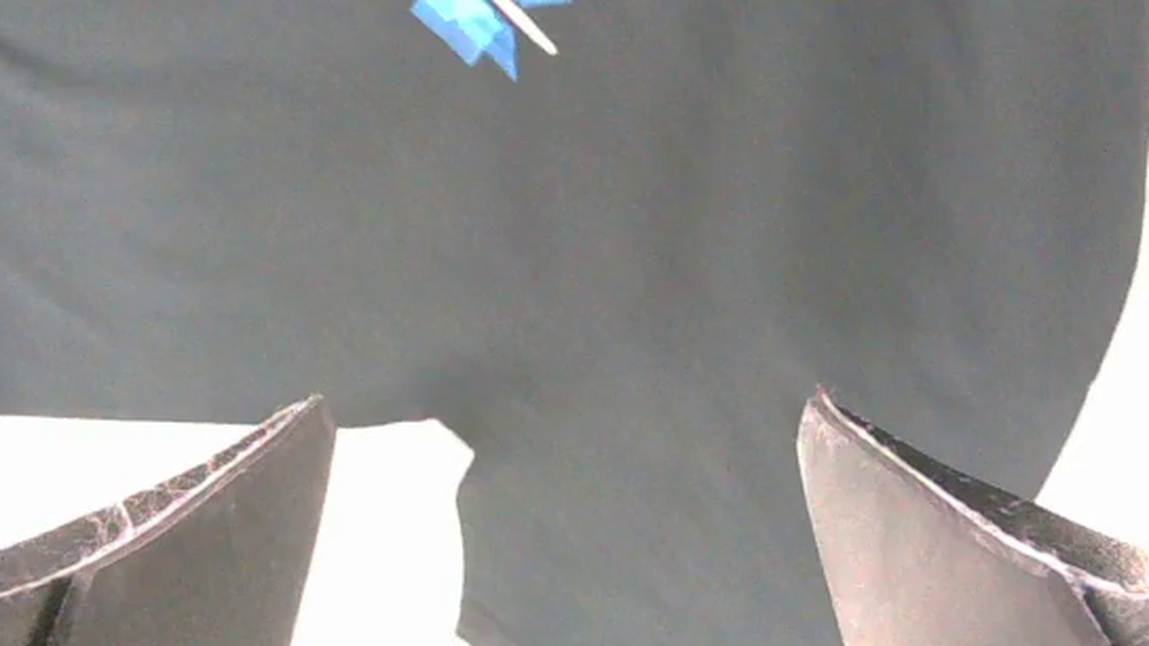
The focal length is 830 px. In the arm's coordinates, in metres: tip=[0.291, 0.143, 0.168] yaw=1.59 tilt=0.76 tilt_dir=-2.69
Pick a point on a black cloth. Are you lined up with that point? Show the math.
Black cloth: pixel (824, 144)
Spot straight below the gripper: (727, 287)
Error right in the picture ≈ 0.031 m
Error up in the picture ≈ 0.049 m
Picture right, in the arm's axes = (cos(yaw), sin(yaw)) = (cos(1.59), sin(1.59)) = (-0.019, 1.000)
Picture up, in the arm's axes = (-sin(yaw), cos(yaw)) = (-1.000, -0.019)
Move = error right × picture right + error up × picture up = 0.031 × (-0.019, 1.000) + 0.049 × (-1.000, -0.019) = (-0.050, 0.030) m
Goal = tip + move = (0.291, 0.143) + (-0.050, 0.030) = (0.241, 0.173) m
Length of the move = √((-0.050)² + 0.030²) = 0.058 m
Lined up (within 0.02 m)? 0.058 ≥ 0.02, so no
